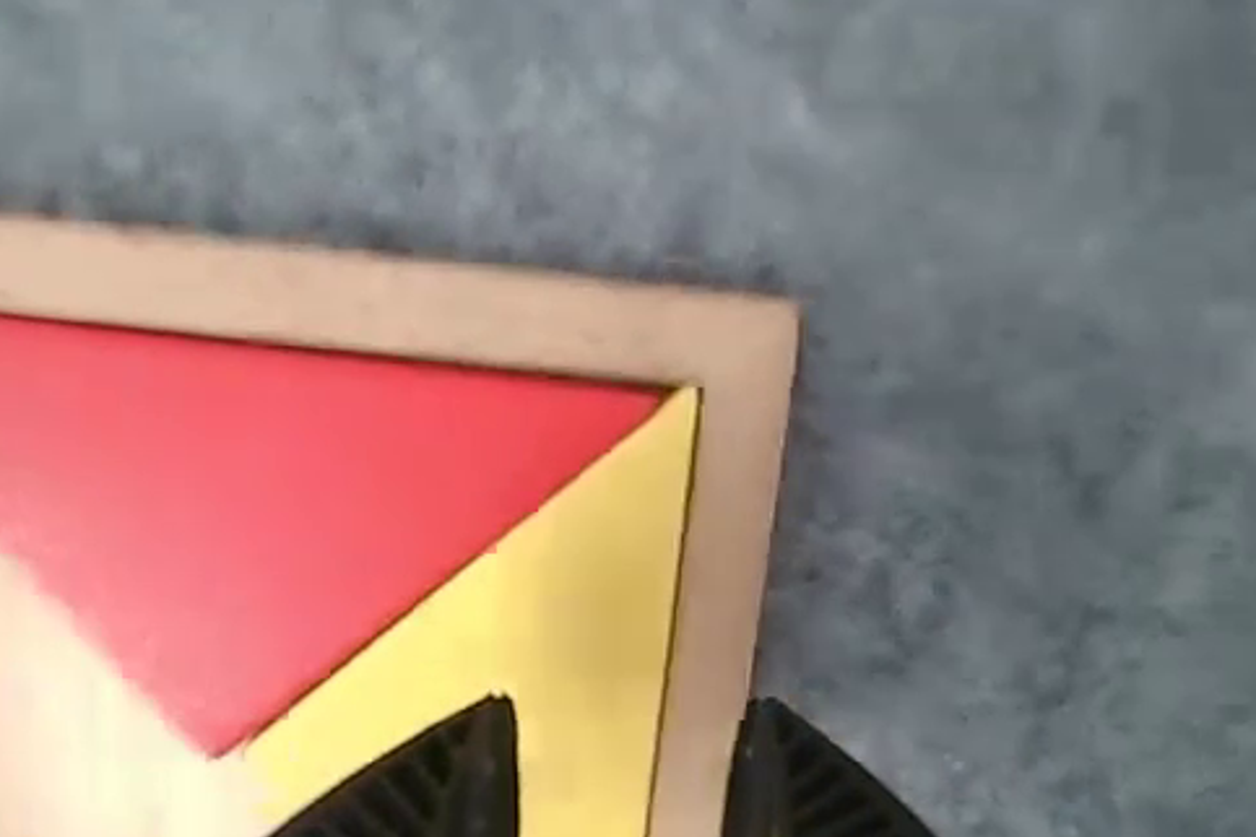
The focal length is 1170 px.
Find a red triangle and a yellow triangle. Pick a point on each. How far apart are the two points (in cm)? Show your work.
Red triangle: at (245, 489), depth ≈ 13.0 cm
Yellow triangle: at (581, 661), depth ≈ 13.6 cm
Offset across the image ≈ 4.2 cm
Depth offset = 13.6 - 13.0 = 0.6 cm
Straight-line distance = √(offset across the image² + depth offset²) = √(4.2² + 0.6²) = 4.2 cm
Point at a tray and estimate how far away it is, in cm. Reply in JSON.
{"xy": [734, 578], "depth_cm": 13.4}
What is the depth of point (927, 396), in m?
0.138
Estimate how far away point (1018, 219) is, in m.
0.133
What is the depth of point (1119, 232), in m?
0.134
